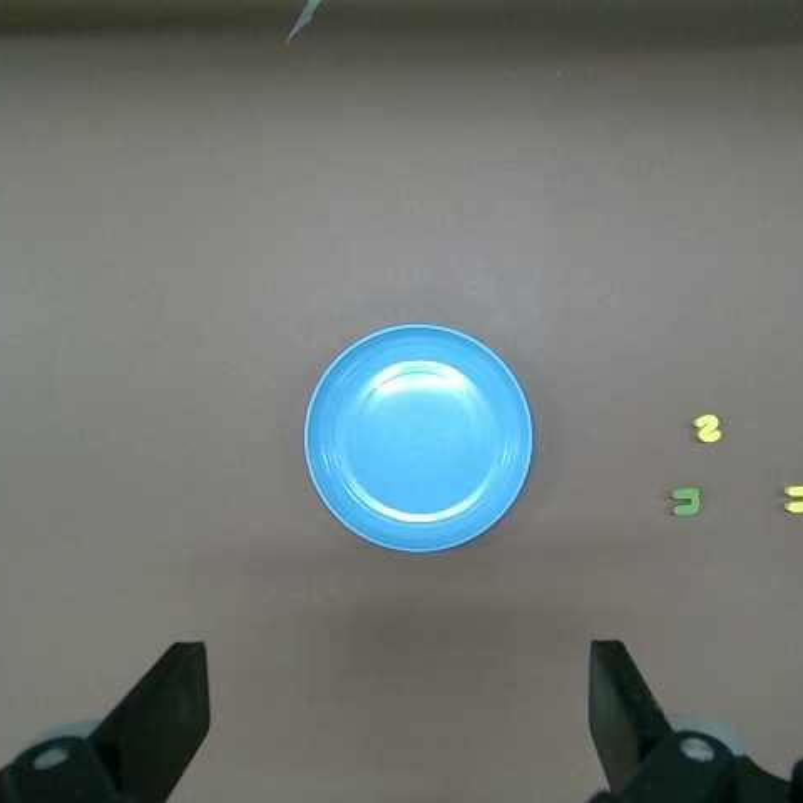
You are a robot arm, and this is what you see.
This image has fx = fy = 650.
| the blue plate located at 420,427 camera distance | 58.1 cm |
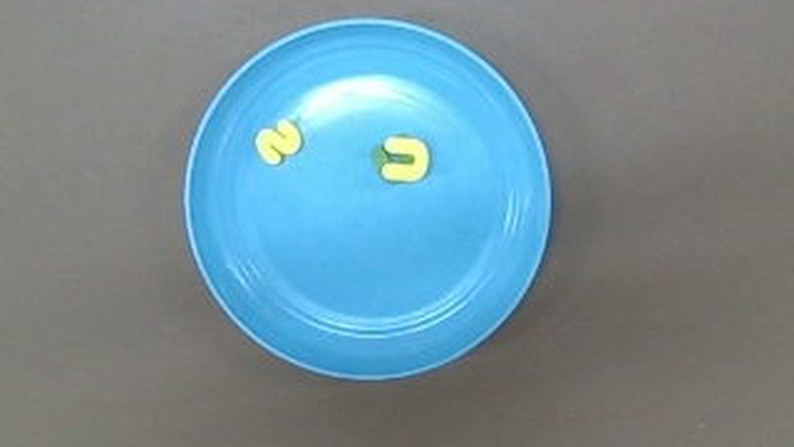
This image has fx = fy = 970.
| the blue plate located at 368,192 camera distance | 53.8 cm |
